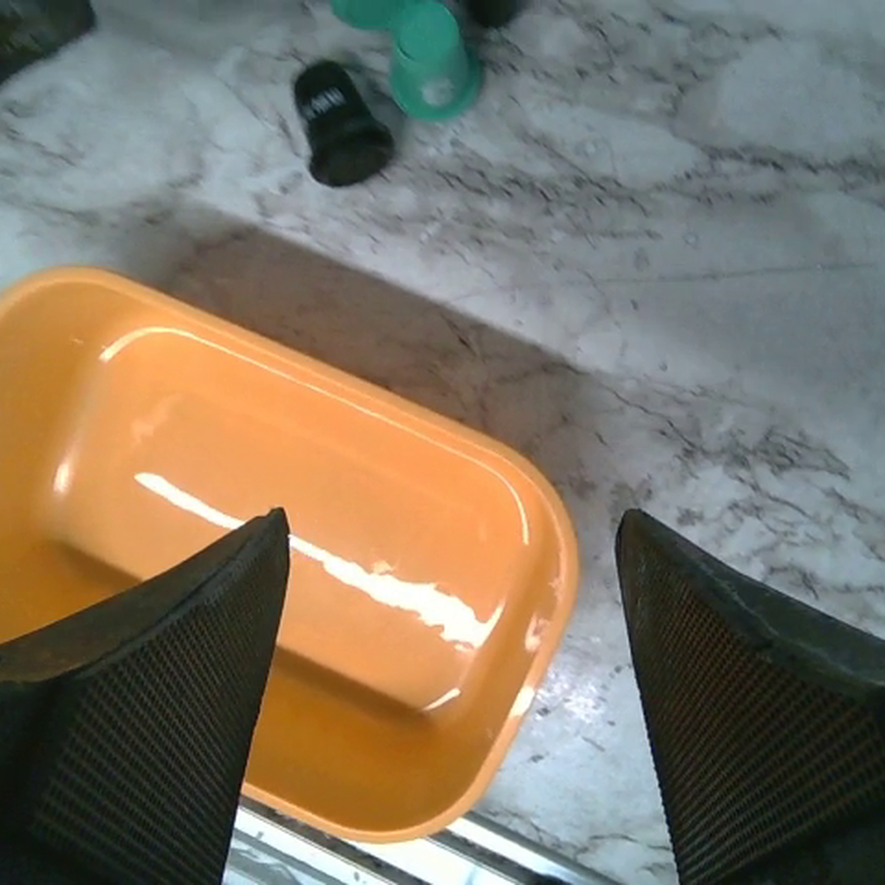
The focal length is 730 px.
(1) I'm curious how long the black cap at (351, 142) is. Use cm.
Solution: 4.7 cm
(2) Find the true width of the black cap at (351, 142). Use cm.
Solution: 2.7 cm
